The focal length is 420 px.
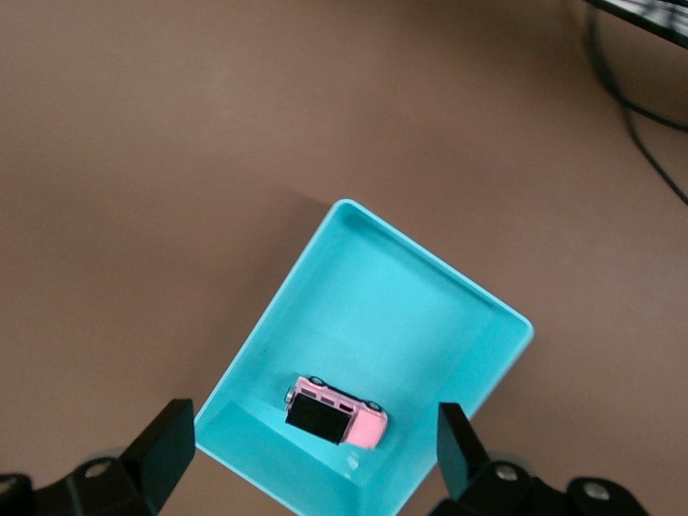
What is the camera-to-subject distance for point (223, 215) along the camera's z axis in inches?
19.85

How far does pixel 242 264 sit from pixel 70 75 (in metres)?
0.313

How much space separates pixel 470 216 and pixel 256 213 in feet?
0.831

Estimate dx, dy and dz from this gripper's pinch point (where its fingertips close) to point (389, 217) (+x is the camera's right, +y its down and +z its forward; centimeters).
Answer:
(6.1, -10.9, 32.5)

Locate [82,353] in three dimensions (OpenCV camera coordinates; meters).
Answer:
(-0.344, 0.122, 0.537)

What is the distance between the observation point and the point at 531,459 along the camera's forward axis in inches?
19.86

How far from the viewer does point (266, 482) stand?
453 mm

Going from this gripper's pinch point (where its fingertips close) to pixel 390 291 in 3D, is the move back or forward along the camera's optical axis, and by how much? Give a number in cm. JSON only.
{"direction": "forward", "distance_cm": 34.1}

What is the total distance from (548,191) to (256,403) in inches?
17.41

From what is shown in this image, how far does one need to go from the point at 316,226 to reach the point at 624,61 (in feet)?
1.290

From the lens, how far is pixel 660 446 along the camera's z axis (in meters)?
0.495

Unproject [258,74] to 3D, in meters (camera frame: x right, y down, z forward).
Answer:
(-0.104, -0.218, 0.487)

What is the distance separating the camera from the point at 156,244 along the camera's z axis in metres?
0.514

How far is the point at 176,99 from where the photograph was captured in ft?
1.629

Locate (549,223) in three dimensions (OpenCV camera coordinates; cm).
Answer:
(23.6, -4.3, 48.1)

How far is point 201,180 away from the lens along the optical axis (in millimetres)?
503

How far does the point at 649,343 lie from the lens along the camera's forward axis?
48.5cm

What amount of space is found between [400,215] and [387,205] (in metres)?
0.019

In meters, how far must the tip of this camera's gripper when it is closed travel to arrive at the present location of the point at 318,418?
0.353

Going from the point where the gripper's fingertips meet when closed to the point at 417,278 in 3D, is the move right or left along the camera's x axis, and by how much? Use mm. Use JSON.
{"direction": "right", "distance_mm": 96}

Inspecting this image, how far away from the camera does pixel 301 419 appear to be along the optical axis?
1.617 feet

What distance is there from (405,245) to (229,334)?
24.3 cm
